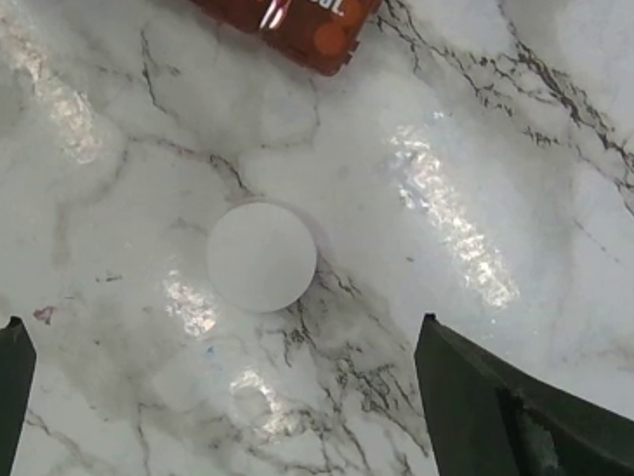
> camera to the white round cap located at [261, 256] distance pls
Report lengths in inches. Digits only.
9.3
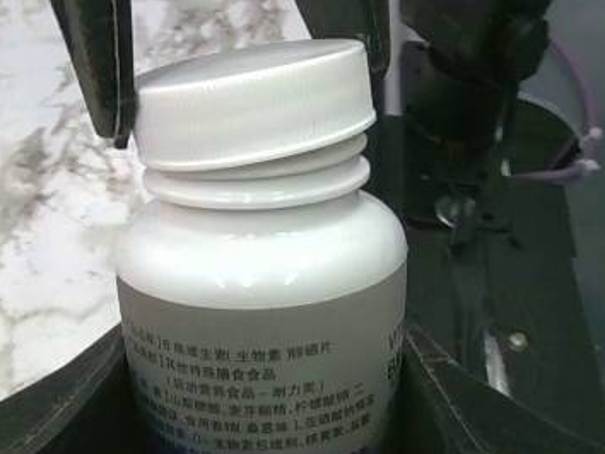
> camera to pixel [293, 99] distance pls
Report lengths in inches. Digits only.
3.6
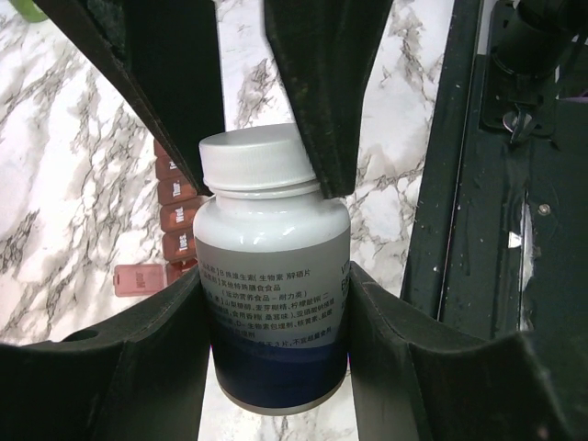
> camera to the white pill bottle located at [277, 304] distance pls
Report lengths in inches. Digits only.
3.9
